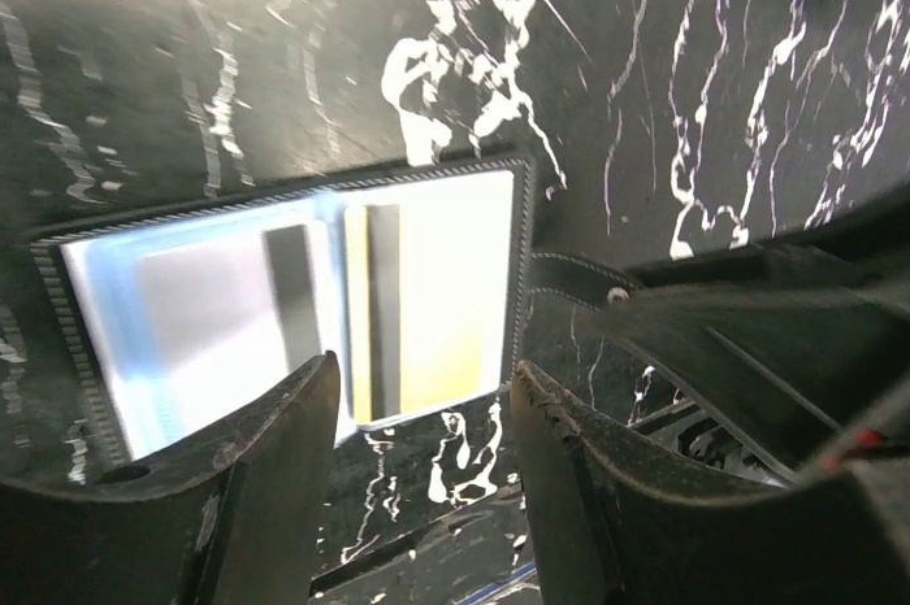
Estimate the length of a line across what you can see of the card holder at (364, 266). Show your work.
Real size ~ 16.2 cm
Edge pixels: (68, 355), (526, 275)
Size in pixels = sqrt((526 - 68)**2 + (355 - 275)**2) = 465 px
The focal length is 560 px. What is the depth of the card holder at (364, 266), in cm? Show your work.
Distance = focal length * real size / size in pixels = 560 * 16.2 / 465 = 19.5 cm
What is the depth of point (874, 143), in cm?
33.7
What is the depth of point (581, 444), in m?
0.087
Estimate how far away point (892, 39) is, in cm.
30.1
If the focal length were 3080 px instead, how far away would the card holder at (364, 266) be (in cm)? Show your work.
Distance = focal length * real size / size in pixels = 3080 * 16.2 / 465 = 107.3 cm
